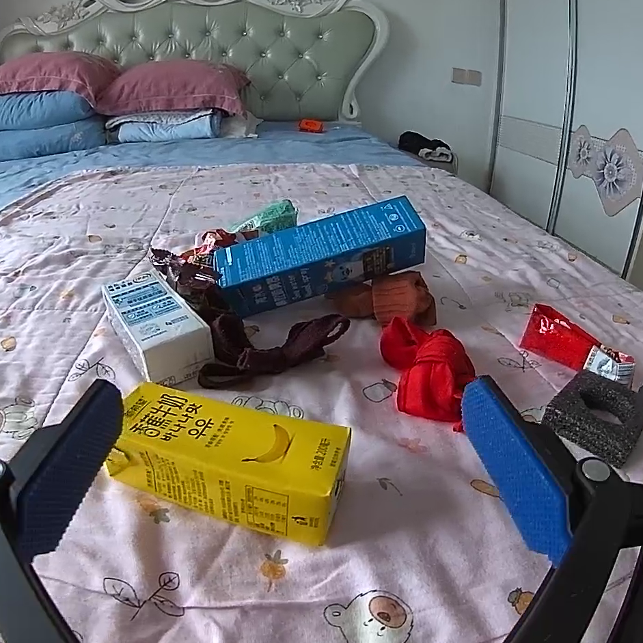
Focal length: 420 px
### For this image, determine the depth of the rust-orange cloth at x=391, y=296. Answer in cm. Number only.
33.9

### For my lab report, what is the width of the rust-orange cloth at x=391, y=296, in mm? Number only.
39

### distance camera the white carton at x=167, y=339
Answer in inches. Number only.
10.5

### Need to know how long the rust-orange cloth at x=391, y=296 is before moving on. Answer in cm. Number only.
9.1

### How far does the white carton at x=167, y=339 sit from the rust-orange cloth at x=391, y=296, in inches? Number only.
7.1

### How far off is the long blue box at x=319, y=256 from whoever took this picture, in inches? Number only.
13.1

